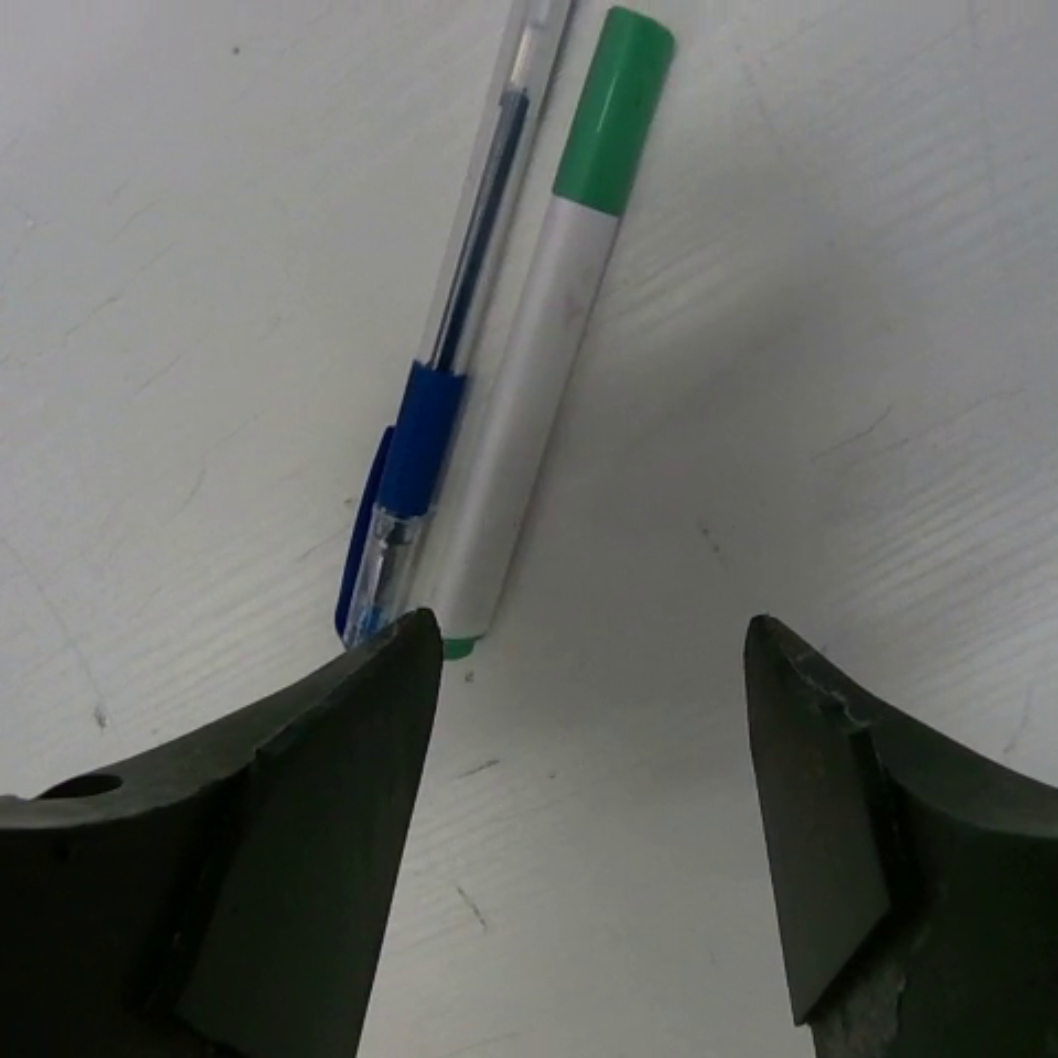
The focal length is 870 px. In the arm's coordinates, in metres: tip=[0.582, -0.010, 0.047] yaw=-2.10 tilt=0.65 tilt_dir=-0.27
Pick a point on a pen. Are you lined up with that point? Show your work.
Pen: at (622, 87)
Where the gripper would land if lowered straight down: (623, 586)
Offset right in the picture ≈ 0.002 m
Offset up in the picture ≈ 0.090 m
Picture right, in the arm's axes = (cos(yaw), sin(yaw)) = (cos(-2.10), sin(-2.10)) = (-0.505, -0.863)
Picture up, in the arm's axes = (-sin(yaw), cos(yaw)) = (0.863, -0.505)
Move = offset right · picture right + offset up · picture up = 0.002 · (-0.505, -0.863) + 0.090 · (0.863, -0.505) = (0.077, -0.047) m
Target = tip + move = (0.582, -0.010) + (0.077, -0.047) = (0.659, -0.057) m
Length of the move = √(0.077² + (-0.047)²) = 0.090 m
Lined up (within 0.02 m)? 0.090 ≥ 0.02, so no
